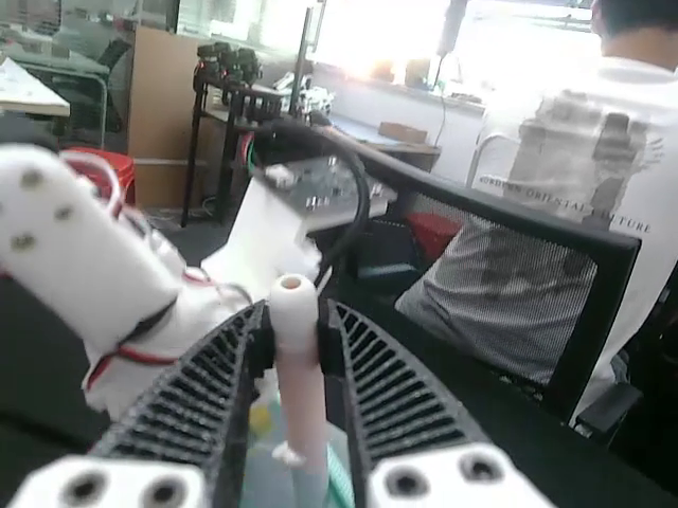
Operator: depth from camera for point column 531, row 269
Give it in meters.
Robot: The depth is 0.636 meters.
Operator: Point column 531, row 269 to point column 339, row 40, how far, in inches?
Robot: ~85.0 inches
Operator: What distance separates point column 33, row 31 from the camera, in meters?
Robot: 2.137 meters or so.
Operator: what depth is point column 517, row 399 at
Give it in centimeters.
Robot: Point column 517, row 399 sits about 47.4 centimeters away.
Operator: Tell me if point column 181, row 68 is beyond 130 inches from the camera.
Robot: No
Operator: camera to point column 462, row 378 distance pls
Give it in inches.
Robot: 19.2 inches, roughly.
